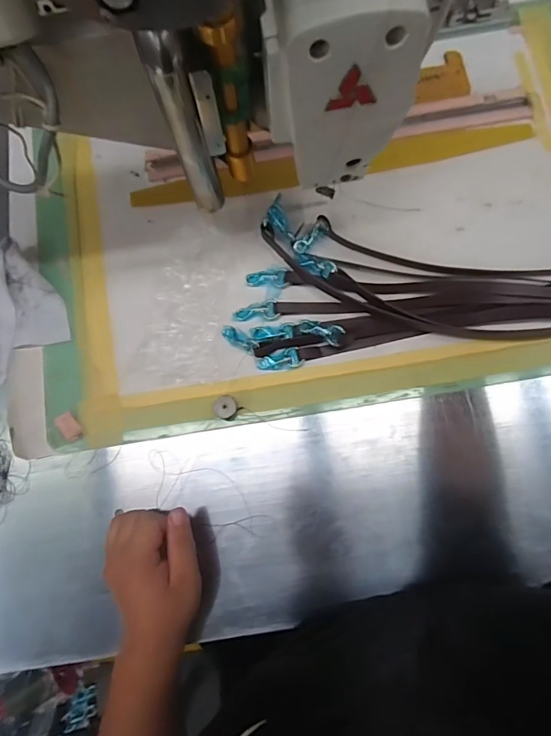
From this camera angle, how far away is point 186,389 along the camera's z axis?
18.92 inches

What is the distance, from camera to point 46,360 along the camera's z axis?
1.610ft

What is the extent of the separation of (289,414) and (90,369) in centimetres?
23.0

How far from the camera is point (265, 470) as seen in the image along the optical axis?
1.551ft

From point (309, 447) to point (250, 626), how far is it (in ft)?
0.607

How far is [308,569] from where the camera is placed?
1.499ft

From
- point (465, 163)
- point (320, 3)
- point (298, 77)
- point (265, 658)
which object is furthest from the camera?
point (465, 163)

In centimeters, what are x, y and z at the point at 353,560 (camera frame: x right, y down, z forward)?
(8.0, 20.0, 45.9)

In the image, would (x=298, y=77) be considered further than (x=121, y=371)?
No

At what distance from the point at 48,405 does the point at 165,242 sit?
22.6cm

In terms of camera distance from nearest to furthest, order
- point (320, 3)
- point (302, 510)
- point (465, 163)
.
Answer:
point (320, 3) → point (302, 510) → point (465, 163)

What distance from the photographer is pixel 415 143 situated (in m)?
0.548

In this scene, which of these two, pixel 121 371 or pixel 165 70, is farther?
pixel 121 371

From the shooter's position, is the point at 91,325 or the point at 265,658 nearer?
the point at 265,658

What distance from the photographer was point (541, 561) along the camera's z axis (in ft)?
1.484

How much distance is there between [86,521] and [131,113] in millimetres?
398

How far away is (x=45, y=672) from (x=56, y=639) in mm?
239

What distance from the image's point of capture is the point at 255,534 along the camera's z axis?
45.8cm

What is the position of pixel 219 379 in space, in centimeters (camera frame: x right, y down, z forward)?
(-6.3, 1.2, 48.5)

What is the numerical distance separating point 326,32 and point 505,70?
0.394 metres

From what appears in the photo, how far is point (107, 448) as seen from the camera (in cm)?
47.3

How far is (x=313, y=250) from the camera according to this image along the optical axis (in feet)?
1.618

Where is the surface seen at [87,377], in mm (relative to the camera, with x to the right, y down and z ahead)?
(-212, 10, 483)
